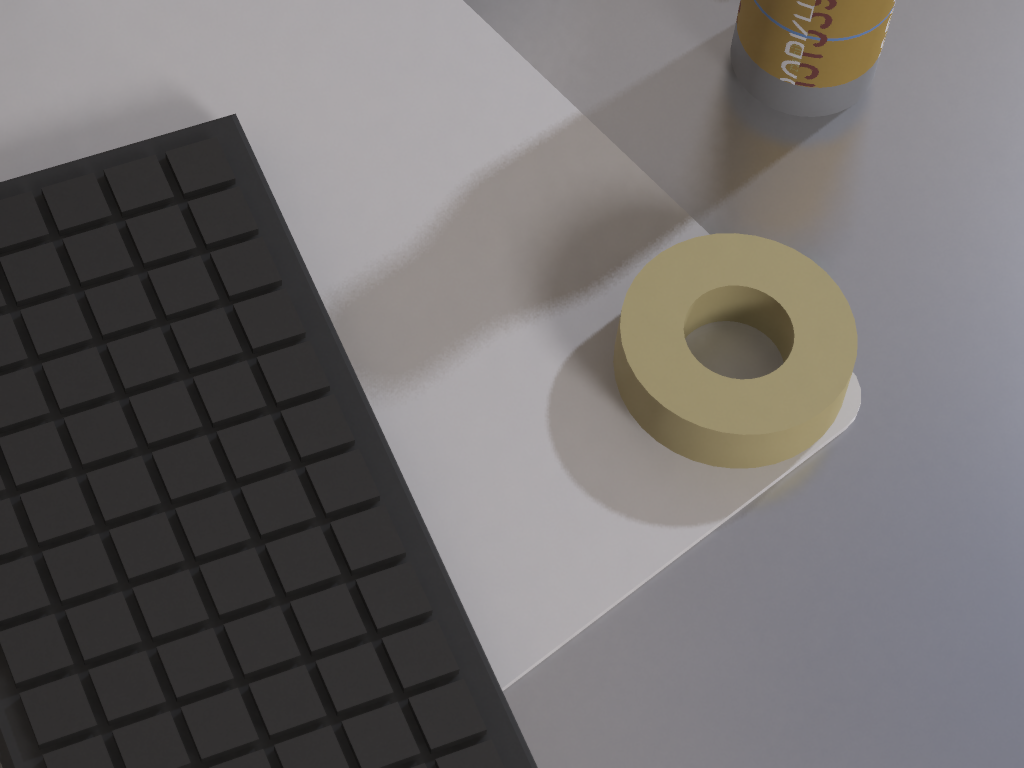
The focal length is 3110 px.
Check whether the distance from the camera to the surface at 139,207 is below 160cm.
yes
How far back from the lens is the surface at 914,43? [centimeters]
97.8cm
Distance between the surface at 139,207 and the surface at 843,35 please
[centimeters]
21.5cm
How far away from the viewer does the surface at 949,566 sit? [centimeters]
88.0cm
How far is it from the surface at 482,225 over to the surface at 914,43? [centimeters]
15.7cm
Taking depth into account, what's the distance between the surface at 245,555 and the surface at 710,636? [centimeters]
13.1cm
